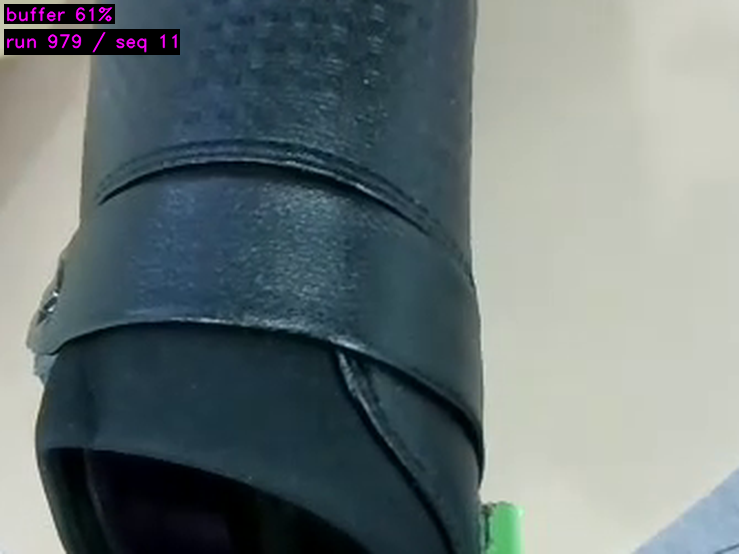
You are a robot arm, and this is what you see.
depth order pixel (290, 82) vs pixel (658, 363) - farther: pixel (658, 363)
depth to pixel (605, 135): 337 millimeters
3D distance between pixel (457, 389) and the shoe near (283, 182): 37 millimeters
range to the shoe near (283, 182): 104 millimeters
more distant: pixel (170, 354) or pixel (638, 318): pixel (638, 318)
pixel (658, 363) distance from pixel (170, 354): 322 millimeters
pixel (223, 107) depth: 107 millimeters
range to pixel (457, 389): 110 millimeters
